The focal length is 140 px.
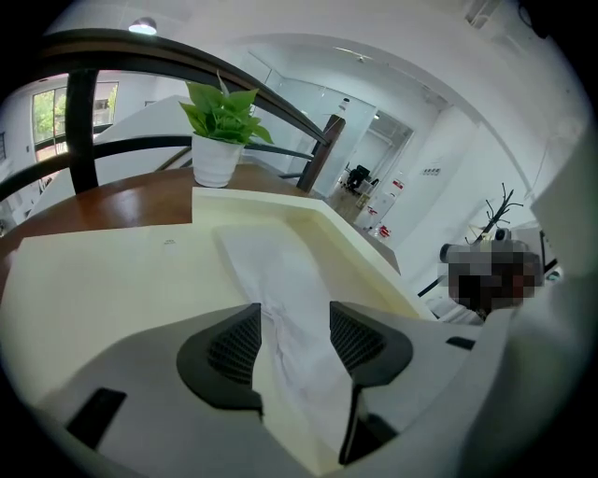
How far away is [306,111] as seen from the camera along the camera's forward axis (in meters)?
2.605

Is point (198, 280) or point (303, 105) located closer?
point (198, 280)

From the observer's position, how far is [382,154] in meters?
3.089

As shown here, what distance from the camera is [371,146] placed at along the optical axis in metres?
3.116

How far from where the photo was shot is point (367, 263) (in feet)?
0.577

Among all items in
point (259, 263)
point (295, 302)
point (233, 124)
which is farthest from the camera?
point (233, 124)

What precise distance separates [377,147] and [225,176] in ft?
13.879

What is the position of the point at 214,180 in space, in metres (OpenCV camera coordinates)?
(-0.169, -0.113, 0.247)

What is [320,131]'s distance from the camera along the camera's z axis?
2.997ft

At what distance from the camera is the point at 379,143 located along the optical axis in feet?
9.813

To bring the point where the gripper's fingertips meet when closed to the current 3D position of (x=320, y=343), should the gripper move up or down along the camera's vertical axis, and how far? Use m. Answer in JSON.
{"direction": "down", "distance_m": 0.054}

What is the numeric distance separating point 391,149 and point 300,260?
427.1 cm

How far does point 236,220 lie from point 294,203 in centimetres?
9.3

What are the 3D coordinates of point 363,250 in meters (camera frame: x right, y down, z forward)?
(0.095, 0.020, 0.193)

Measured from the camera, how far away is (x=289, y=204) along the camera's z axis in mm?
209

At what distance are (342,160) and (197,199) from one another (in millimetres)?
3318

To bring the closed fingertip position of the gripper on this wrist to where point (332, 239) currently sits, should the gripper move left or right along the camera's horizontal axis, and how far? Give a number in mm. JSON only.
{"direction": "right", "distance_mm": 44}

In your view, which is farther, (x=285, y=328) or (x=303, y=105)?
(x=303, y=105)

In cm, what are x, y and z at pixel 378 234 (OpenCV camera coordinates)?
(92.3, -2.5, 149.3)

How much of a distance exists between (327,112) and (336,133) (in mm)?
2140

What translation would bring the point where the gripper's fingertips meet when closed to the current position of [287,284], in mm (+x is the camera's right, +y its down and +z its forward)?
(-22, 5, 57)

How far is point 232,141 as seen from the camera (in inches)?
7.90

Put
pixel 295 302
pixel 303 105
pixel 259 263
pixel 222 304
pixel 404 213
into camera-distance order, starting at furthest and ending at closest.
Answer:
pixel 303 105 > pixel 404 213 > pixel 259 263 > pixel 295 302 > pixel 222 304

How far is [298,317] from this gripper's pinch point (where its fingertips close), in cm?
4.4

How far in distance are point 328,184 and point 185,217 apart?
3.307m

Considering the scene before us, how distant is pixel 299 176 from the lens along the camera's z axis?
121.5cm

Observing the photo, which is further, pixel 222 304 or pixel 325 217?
pixel 325 217
